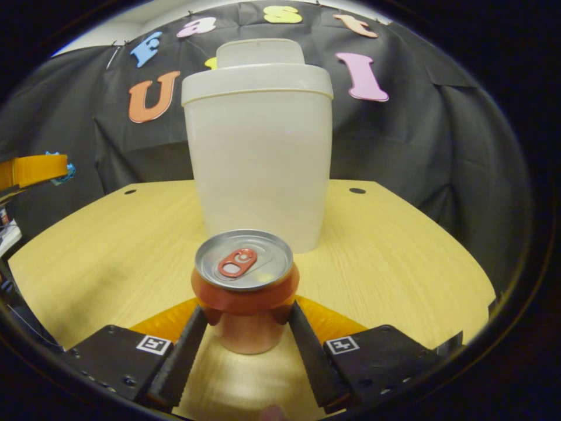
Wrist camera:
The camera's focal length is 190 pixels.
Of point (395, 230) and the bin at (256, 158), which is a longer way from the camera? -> point (395, 230)
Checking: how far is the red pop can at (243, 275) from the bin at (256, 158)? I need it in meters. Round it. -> about 0.17 meters
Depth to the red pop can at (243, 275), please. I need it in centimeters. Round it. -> about 9 centimeters
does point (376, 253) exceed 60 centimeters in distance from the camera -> no
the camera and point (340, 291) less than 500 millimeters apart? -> yes
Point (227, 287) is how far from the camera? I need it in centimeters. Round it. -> about 8 centimeters
